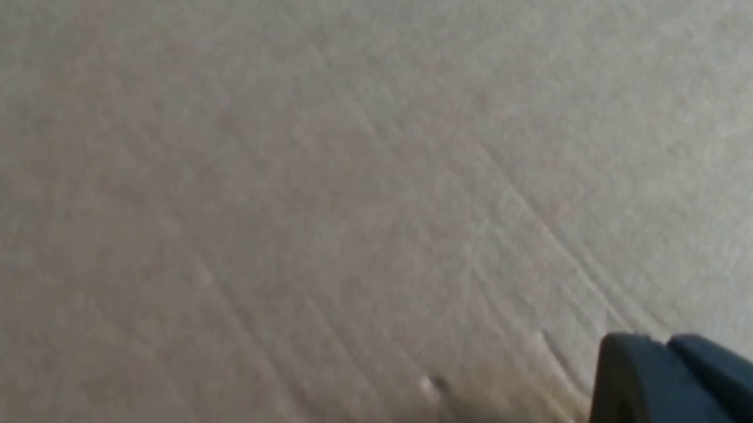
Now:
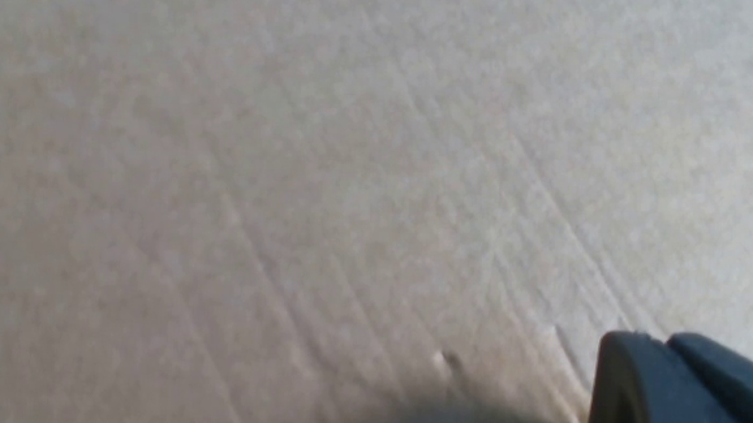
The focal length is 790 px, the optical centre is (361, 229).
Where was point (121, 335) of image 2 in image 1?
[108, 412]
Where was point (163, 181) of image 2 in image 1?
[133, 253]
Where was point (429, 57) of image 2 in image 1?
[384, 81]
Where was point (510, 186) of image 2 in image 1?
[480, 197]
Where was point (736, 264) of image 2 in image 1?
[727, 236]
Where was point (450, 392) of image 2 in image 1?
[440, 416]
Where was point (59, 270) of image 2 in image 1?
[41, 358]
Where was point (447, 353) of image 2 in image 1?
[434, 377]
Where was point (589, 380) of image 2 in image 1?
[584, 382]
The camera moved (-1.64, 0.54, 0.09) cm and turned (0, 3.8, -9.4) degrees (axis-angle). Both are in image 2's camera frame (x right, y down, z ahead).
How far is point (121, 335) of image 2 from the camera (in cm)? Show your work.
Same point in image 1: (108, 412)
Lens distortion: small
With the camera's turn undone = (108, 412) rotated by (0, -3.8, 9.4) degrees = (22, 367)
Parallax in x = 22 - 121 = -99 px
Pixels from centre = 22 - 361 = -339 px
Depth = (focal length × move right - pixels from centre × move ahead) / parallax = (790 × (-1.64) - (-339) × 0.09) / (-99) = (-1295.6 - (-30.51)) / (-99) = -1265.09 / (-99) = 12.8 cm
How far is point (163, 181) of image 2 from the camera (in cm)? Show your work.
Same point in image 1: (133, 253)
Lens distortion: small
With the camera's turn undone = (133, 253) rotated by (0, -3.8, 9.4) degrees = (74, 211)
Parallax in x = 74 - 163 = -89 px
Pixels from centre = 74 - 361 = -287 px
Depth = (focal length × move right - pixels from centre × move ahead) / parallax = (790 × (-1.64) - (-287) × 0.09) / (-89) = (-1295.6 - (-25.83)) / (-89) = -1269.77 / (-89) = 14.3 cm
